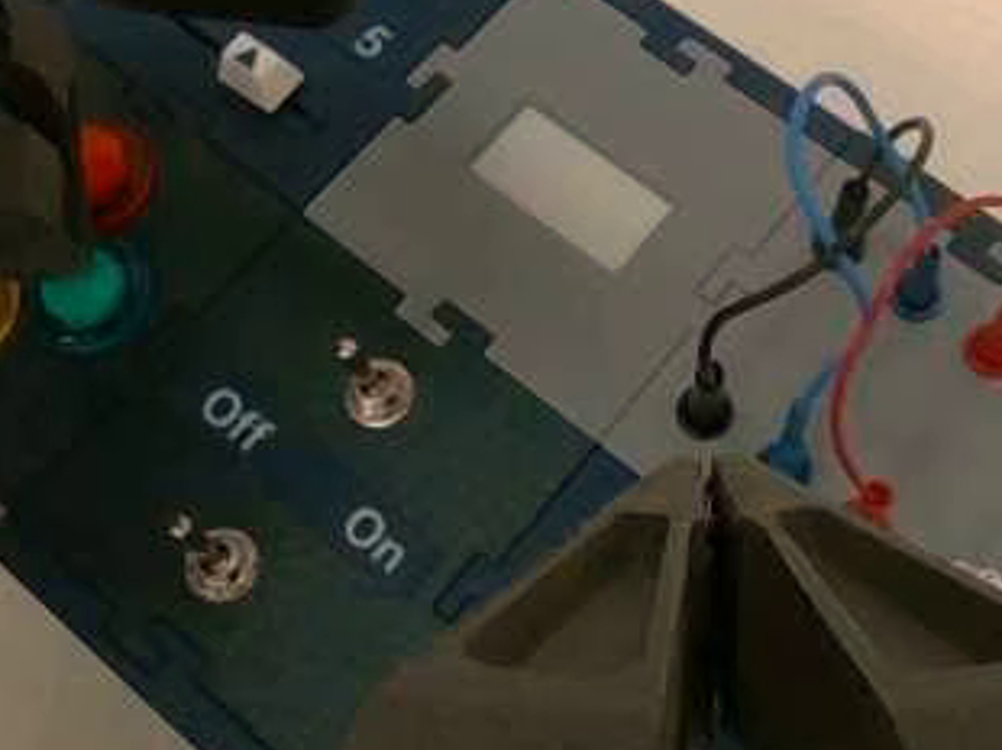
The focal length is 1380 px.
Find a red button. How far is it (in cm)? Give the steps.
Location: (130, 179)
Edge pixels: (119, 124), (119, 234)
Span in pixels = 234 - 124 = 110 px
Physical span ≈ 2.8 cm
Depth = focal length · physical span / span in pixels = 1380 · 2.8 / 110 = 35.1 cm
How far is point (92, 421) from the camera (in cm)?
32.9
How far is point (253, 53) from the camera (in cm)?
35.5
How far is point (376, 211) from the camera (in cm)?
35.1
